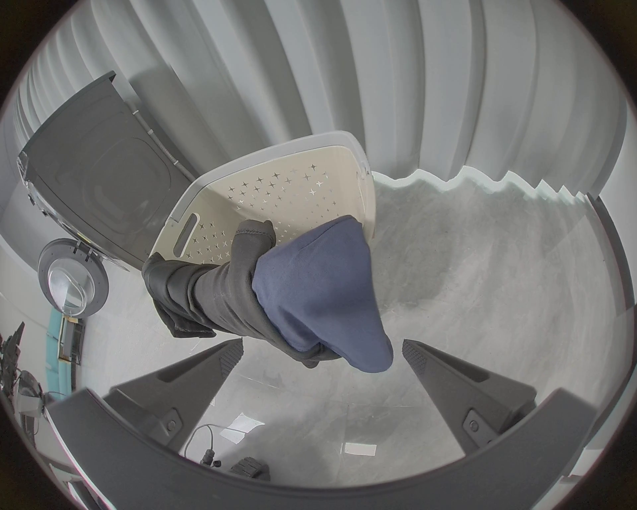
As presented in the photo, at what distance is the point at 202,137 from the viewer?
55.4 centimetres

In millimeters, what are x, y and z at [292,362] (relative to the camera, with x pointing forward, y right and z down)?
(421, -71, 293)

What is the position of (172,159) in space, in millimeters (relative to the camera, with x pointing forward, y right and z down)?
(467, -546, -356)

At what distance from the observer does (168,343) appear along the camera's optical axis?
0.558 m

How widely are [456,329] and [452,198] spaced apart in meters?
0.473

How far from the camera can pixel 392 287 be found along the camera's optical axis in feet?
1.481

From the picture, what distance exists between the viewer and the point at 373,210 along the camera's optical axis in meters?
0.147

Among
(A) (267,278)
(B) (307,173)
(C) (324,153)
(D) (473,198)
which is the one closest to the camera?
(A) (267,278)

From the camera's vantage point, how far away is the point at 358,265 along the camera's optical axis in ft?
0.365

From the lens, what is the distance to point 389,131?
18.41 inches

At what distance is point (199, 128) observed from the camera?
522 millimetres

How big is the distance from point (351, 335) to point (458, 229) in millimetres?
570

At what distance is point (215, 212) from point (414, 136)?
2.175 feet

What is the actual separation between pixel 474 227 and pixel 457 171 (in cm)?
24.3

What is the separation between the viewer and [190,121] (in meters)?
0.480

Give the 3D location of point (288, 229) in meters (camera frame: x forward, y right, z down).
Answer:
(0.489, -0.087, -0.074)

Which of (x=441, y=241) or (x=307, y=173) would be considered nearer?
(x=307, y=173)

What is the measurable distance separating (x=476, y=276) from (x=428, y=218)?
9.60 inches

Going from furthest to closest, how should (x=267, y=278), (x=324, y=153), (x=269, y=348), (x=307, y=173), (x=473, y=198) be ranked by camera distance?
(x=473, y=198) → (x=269, y=348) → (x=307, y=173) → (x=324, y=153) → (x=267, y=278)

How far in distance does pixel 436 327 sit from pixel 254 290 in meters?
0.445

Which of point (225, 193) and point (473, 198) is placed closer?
point (225, 193)

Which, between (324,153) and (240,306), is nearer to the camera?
(240,306)

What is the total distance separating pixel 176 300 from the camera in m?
0.190
